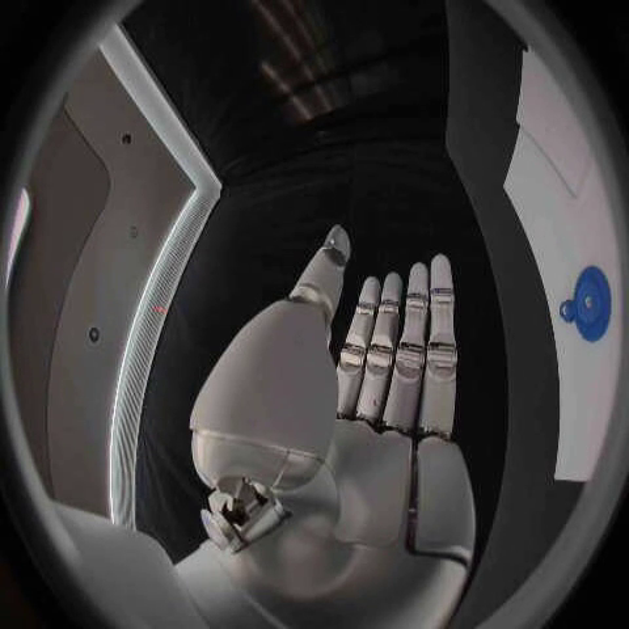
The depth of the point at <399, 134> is 80 centimeters.
